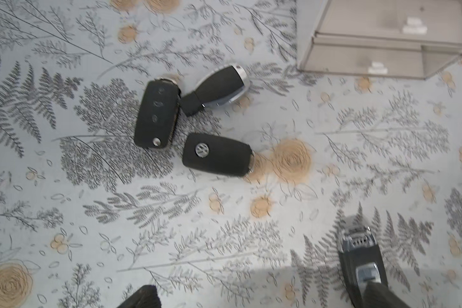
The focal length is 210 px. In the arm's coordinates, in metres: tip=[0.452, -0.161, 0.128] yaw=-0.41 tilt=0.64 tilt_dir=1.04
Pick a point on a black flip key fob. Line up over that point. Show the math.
Black flip key fob: at (157, 115)
Spot straight below the gripper: (247, 247)
Offset right in the image ≈ -0.086 m
Offset up in the image ≈ 0.117 m
Image right, in the arm's axes = (cos(yaw), sin(yaw)) = (cos(-0.41), sin(-0.41)) = (0.917, -0.399)
Image up, in the arm's axes = (-sin(yaw), cos(yaw)) = (0.399, 0.917)
Move = offset right × image right + offset up × image up = -0.086 × (0.917, -0.399) + 0.117 × (0.399, 0.917) = (-0.032, 0.142) m
Goal = tip + move = (0.452, -0.161) + (-0.032, 0.142) = (0.420, -0.019) m
Length of the move = √((-0.032)² + 0.142²) = 0.146 m
Lined up to begin with (within 0.02 m)? 0.146 ≥ 0.02, so no
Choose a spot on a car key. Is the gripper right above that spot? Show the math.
Car key: at (225, 85)
Spot straight below the gripper: (247, 247)
Offset right in the image ≈ -0.023 m
Offset up in the image ≈ 0.148 m
Image right, in the arm's axes = (cos(yaw), sin(yaw)) = (cos(-0.41), sin(-0.41)) = (0.917, -0.399)
Image up, in the arm's axes = (-sin(yaw), cos(yaw)) = (0.399, 0.917)
Move = offset right × image right + offset up × image up = -0.023 × (0.917, -0.399) + 0.148 × (0.399, 0.917) = (0.038, 0.145) m
Goal = tip + move = (0.452, -0.161) + (0.038, 0.145) = (0.490, -0.016) m
Length of the move = √(0.038² + 0.145²) = 0.150 m
Lined up (within 0.02 m)? 0.150 ≥ 0.02, so no
